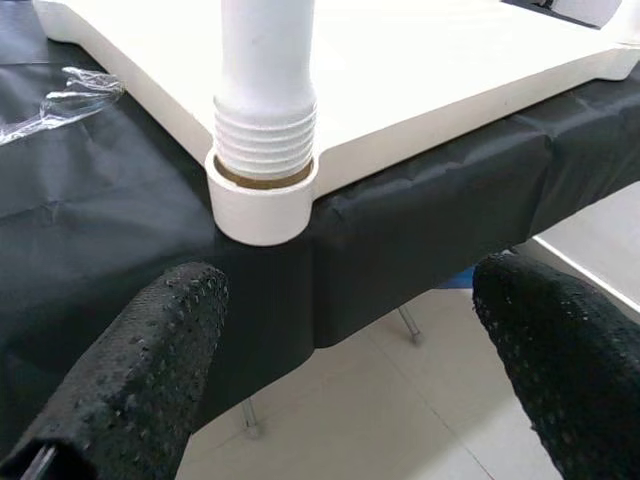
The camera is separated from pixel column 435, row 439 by 33.5 inches.
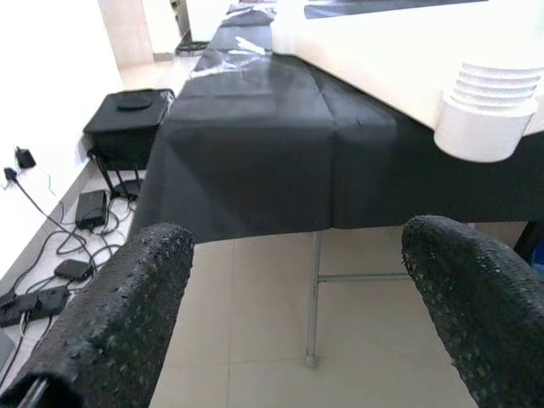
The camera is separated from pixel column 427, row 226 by 3.5 inches.
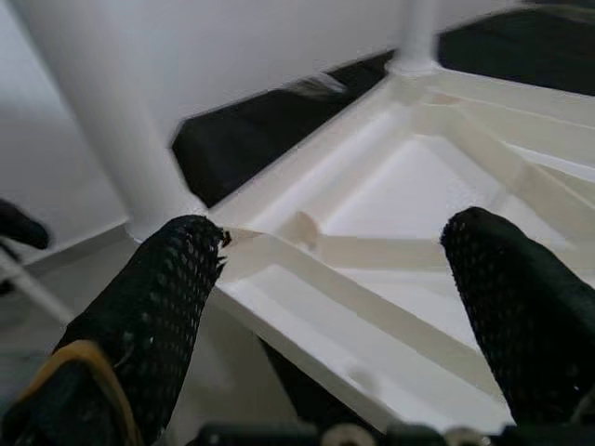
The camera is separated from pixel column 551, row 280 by 2.6 inches.
